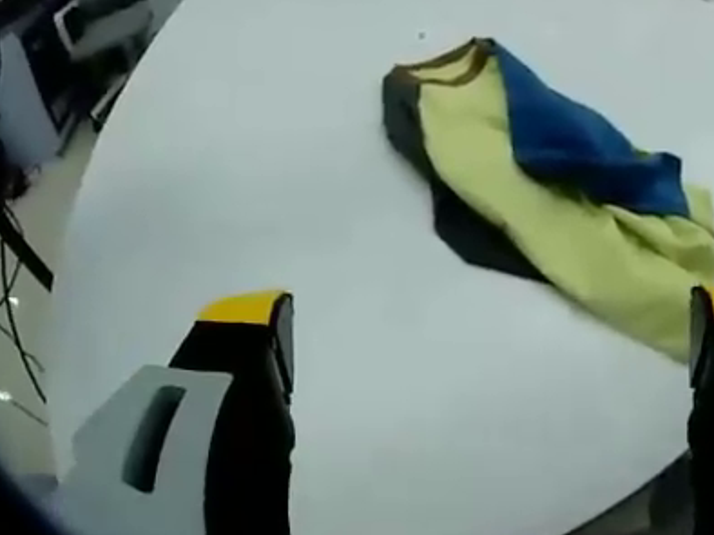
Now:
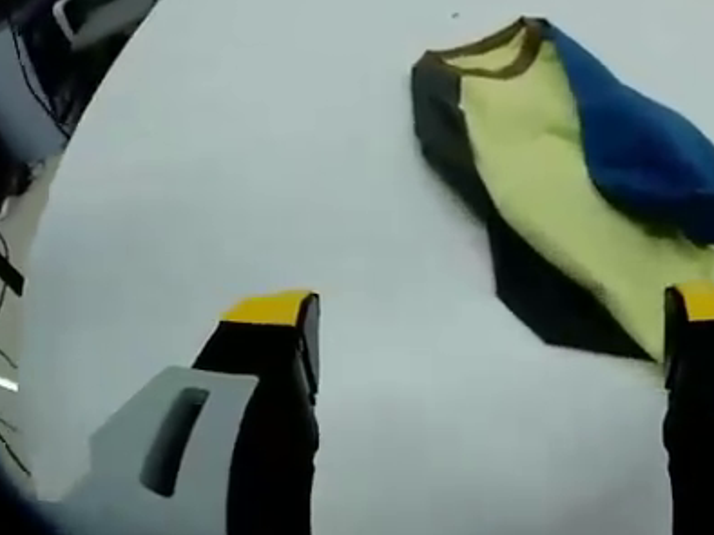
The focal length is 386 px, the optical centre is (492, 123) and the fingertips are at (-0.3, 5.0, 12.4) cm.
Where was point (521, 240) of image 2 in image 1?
[459, 199]
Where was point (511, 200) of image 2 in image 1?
[452, 170]
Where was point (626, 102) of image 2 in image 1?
[549, 102]
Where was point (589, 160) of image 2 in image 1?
[515, 144]
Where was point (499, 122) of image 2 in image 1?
[448, 118]
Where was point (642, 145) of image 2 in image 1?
[558, 134]
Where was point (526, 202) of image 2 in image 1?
[463, 172]
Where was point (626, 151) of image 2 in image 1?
[544, 137]
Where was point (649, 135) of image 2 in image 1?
[565, 126]
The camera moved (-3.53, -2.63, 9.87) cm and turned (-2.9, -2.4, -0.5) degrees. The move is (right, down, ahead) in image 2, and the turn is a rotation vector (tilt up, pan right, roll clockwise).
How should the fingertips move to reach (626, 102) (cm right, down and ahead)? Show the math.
Match in image 1: (549, 102)
Lens distortion: too large to triangulate
Depth ≈ 31.5 cm
Right of the camera ≈ 11.4 cm
Down from the camera ≈ -1.8 cm
Offset = (right, down, depth) − fingertips = (11.4, -1.8, 31.5) − (-0.3, 5.0, 12.4) = (11.7, -6.8, 19.1) cm
Between the fingers? no
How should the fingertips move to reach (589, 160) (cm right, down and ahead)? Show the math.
Match in image 1: (515, 144)
Lens distortion: small
With the camera's turn undone = (515, 144) rotated by (2.9, 2.4, 0.5) degrees = (531, 125)
Shift in x = 531 − 589 = -58 px
Pixels from centre = 531 − 492 = 39 px
Depth = (focal length × move right − pixels from centre × move ahead) ÷ shift = (386 × (-3.53) − 39 × 9.87) ÷ (-58) = (-1362.58 − 384.93) ÷ (-58) = -1747.51 ÷ (-58) = 30.1 cm
Right of the camera ≈ 7.7 cm
Down from the camera ≈ 2.9 cm
Offset = (right, down, depth) − fingertips = (7.7, 2.9, 30.1) − (-0.3, 5.0, 12.4) = (8.0, -2.1, 17.7) cm
Between the fingers? no
